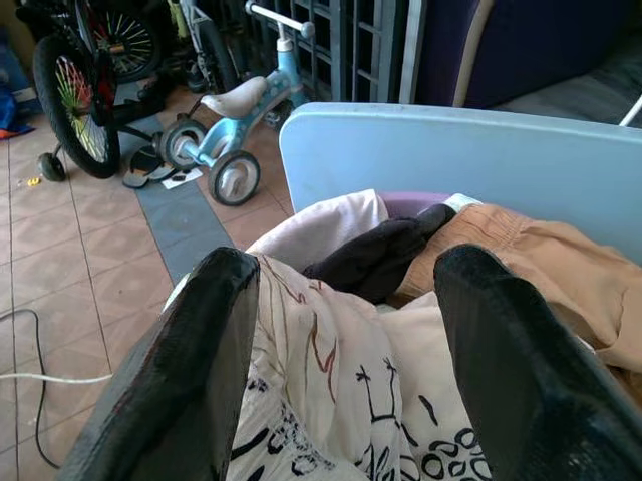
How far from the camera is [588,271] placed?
0.743 feet

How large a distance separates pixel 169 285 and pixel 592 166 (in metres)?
0.990

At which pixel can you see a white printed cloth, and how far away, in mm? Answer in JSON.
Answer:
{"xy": [340, 390], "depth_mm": 169}

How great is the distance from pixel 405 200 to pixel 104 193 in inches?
51.01

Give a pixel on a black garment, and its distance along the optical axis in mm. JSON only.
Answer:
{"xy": [376, 255], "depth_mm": 271}

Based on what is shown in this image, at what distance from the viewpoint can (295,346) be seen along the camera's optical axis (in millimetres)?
157

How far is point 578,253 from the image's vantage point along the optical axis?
0.787ft

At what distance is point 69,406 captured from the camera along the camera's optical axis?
0.877 metres

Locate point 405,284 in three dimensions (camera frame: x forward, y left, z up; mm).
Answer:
(259, -54, -32)

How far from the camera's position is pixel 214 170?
1160 millimetres

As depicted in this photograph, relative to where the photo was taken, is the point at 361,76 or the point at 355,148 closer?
the point at 355,148

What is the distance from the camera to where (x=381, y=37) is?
3.626ft

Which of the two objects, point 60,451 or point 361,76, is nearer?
point 60,451

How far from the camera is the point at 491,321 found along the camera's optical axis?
0.236 ft

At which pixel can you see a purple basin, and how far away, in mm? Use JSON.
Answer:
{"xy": [407, 202], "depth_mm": 357}

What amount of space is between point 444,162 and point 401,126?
0.171 ft

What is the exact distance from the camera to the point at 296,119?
1.313 ft

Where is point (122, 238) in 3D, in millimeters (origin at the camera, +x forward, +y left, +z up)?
(1206, 592, -15)

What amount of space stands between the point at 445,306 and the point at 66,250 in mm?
1343
